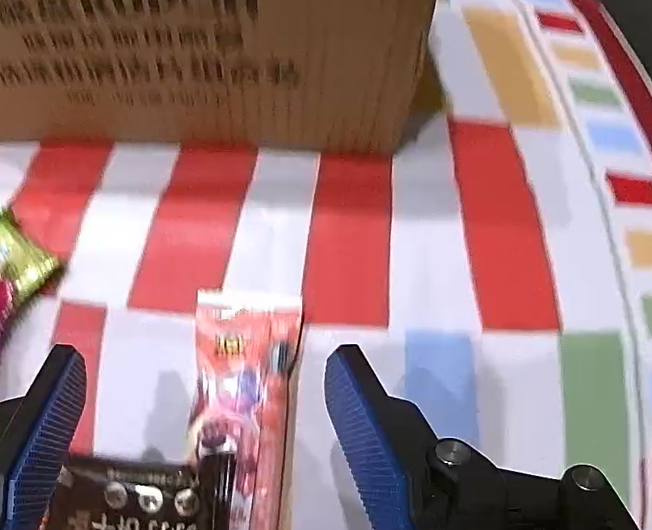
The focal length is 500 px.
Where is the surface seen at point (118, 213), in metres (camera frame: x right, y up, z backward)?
(-0.092, 0.022, -0.207)

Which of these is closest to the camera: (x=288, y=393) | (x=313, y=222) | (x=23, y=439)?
(x=23, y=439)

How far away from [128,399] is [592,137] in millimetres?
276

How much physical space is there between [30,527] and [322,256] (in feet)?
0.51

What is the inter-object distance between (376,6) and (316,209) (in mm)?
93

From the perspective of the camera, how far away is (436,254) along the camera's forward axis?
0.699ft

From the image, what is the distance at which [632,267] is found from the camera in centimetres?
22.0

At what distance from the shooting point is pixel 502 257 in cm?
21.6

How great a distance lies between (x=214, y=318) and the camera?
18.3 centimetres

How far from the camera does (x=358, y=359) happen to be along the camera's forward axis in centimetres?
12.0

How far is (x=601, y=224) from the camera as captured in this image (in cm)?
23.0

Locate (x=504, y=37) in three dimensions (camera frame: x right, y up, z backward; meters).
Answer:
(0.127, 0.144, -0.294)

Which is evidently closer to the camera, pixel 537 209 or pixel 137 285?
pixel 137 285

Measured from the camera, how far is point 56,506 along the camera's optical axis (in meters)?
0.13

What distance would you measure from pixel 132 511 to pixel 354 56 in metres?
0.17

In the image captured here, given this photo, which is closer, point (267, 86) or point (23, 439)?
point (23, 439)

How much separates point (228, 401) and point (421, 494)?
0.10 metres

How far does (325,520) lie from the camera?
0.525 feet

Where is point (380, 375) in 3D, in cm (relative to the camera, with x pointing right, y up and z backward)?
(2.2, -4.2, -18.7)

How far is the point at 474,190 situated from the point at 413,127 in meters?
0.05

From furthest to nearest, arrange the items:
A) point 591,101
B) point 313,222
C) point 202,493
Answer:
point 591,101 > point 313,222 > point 202,493

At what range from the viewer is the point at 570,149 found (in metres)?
0.25

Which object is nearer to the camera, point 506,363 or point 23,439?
point 23,439
